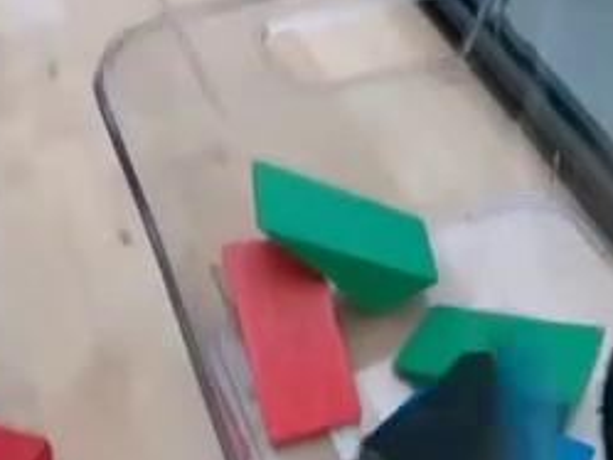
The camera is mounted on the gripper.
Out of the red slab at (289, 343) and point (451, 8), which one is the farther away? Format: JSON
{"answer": "point (451, 8)"}
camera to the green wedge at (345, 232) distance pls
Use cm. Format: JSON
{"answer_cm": 26.3}
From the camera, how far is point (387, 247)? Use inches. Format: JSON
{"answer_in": 10.5}
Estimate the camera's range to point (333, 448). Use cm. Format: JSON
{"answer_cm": 24.9}
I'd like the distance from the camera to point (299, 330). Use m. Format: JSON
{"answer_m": 0.263}
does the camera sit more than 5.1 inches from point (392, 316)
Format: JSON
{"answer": true}
